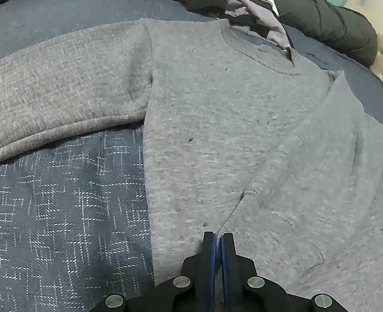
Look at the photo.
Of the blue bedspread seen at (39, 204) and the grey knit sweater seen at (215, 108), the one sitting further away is the grey knit sweater.
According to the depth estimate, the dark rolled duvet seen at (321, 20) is 68.6cm from the camera.
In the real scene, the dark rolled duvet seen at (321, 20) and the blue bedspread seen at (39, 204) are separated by 106.1cm, point to point.
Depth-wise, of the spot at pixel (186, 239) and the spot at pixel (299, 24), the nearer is the spot at pixel (186, 239).
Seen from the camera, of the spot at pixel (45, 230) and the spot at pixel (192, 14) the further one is the spot at pixel (192, 14).
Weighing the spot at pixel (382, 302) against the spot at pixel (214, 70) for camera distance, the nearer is the spot at pixel (382, 302).
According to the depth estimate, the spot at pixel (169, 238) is 12.2cm from the camera.
